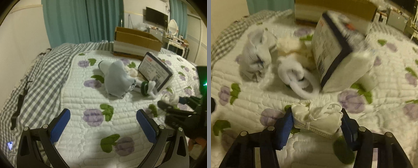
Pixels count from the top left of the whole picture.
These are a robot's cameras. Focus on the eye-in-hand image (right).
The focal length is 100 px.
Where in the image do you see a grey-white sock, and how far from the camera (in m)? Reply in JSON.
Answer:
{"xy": [257, 54], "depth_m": 0.112}

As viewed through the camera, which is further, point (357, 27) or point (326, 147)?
point (357, 27)

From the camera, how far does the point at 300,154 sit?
9.1 cm

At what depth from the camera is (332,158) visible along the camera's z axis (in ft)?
0.27

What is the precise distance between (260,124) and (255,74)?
7.9 centimetres

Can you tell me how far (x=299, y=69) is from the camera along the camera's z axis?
4.45 inches

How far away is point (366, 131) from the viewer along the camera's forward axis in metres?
0.07

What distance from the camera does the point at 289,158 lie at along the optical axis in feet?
0.29

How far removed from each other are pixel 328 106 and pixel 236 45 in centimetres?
30.0

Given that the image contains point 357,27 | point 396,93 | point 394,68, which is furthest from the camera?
point 357,27

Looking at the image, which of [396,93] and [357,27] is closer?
[396,93]

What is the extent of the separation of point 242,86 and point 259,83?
0.119ft

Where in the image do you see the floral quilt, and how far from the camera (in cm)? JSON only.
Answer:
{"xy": [396, 105], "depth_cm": 12.8}

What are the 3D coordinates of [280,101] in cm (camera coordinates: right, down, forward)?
(-4.9, 2.6, 13.3)

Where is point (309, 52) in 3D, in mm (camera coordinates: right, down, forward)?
(-10, -59, 177)

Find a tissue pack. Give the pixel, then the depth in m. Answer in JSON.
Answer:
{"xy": [339, 54], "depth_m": 0.092}

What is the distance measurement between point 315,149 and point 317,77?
0.10 m

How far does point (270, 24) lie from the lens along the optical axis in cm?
24.9

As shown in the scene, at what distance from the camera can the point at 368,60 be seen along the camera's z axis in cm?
9.0

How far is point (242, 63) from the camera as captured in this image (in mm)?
124
